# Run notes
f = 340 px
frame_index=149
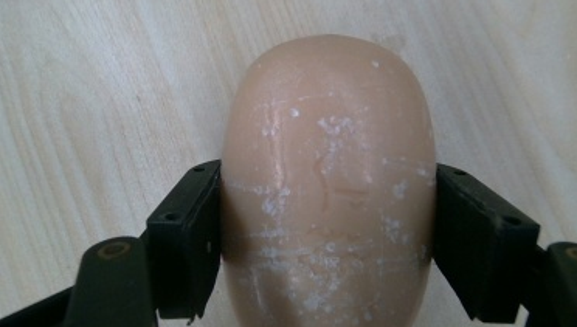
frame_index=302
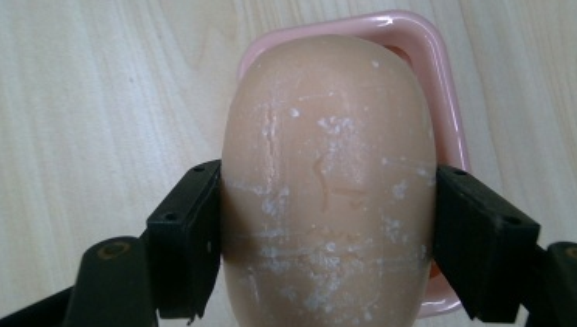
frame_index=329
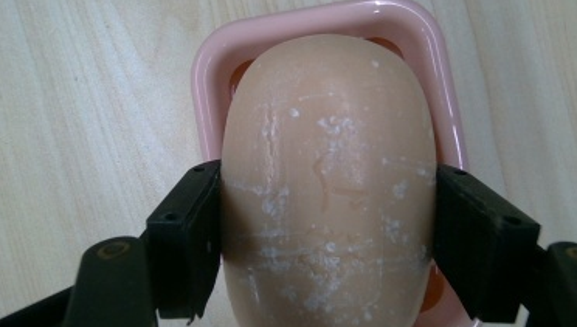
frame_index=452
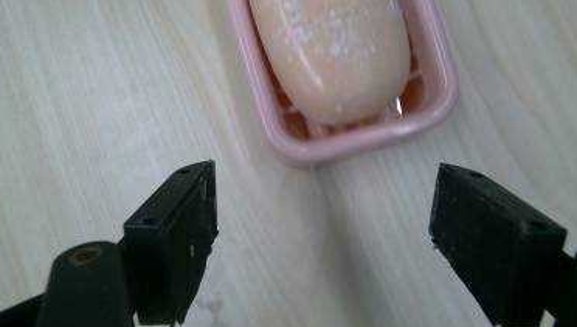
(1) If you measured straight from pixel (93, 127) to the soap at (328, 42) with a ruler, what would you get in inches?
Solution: 5.0 inches
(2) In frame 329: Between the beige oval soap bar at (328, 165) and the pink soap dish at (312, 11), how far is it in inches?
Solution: 2.4 inches
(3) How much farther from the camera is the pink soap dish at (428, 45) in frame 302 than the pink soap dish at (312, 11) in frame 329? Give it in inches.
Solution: 0.9 inches
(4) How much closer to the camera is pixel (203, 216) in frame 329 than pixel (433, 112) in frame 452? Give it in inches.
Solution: 2.5 inches
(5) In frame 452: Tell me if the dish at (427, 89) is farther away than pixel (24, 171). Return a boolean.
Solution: False
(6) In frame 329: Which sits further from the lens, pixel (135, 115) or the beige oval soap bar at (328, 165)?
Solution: Pixel (135, 115)
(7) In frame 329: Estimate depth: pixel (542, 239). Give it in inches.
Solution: 5.7 inches
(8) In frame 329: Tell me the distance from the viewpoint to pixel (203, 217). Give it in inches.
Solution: 3.0 inches
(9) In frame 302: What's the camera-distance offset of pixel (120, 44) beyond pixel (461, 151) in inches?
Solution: 1.4 inches
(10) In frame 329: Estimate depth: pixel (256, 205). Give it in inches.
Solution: 3.0 inches
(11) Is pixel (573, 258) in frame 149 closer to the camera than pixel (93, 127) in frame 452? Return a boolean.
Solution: True
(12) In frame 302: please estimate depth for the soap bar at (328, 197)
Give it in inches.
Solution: 2.9 inches
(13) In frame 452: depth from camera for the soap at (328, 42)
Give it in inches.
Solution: 5.1 inches
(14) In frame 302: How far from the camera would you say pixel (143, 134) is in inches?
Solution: 6.6 inches
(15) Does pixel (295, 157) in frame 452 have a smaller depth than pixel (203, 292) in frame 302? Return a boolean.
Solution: False
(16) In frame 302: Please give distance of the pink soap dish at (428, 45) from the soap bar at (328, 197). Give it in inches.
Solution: 3.7 inches
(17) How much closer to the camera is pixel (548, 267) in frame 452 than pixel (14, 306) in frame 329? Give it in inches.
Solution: 3.2 inches
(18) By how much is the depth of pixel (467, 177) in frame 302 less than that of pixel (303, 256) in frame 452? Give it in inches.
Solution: 3.3 inches
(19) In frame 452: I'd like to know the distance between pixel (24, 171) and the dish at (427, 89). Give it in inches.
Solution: 7.9 inches
